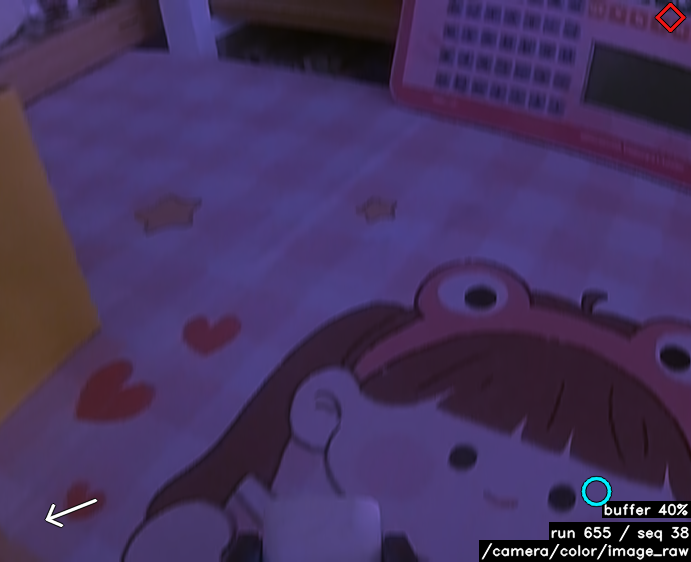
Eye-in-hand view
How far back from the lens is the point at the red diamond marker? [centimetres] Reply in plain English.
Approximately 32.8 cm.
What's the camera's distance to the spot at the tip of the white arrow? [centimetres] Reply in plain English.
About 21.3 cm.
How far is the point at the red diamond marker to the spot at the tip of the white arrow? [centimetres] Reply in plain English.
~38.2 cm
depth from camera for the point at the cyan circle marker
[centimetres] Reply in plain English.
Approximately 21.0 cm.
